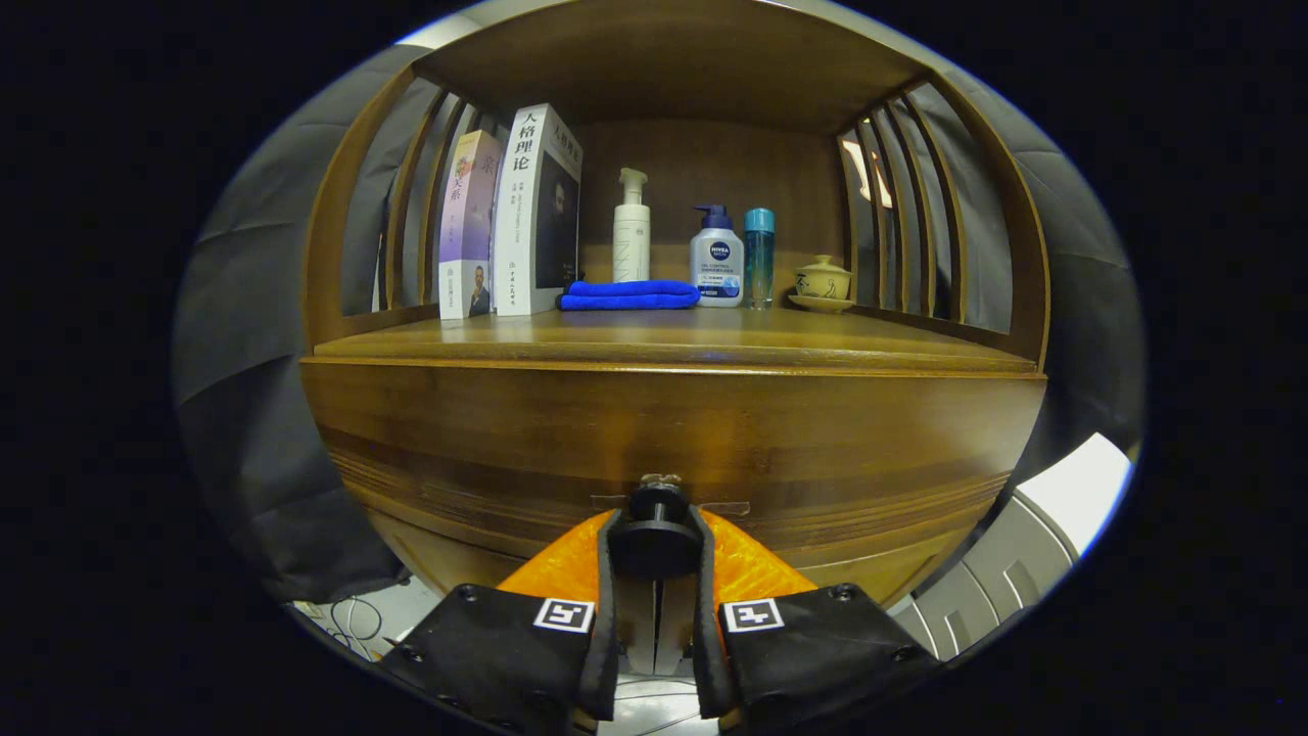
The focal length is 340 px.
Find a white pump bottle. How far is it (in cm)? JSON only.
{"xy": [628, 213], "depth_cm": 32.9}
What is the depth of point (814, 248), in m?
0.421
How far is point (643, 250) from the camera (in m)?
0.348
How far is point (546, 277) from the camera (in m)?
0.296
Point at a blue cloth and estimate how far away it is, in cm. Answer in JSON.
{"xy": [634, 294], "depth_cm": 31.2}
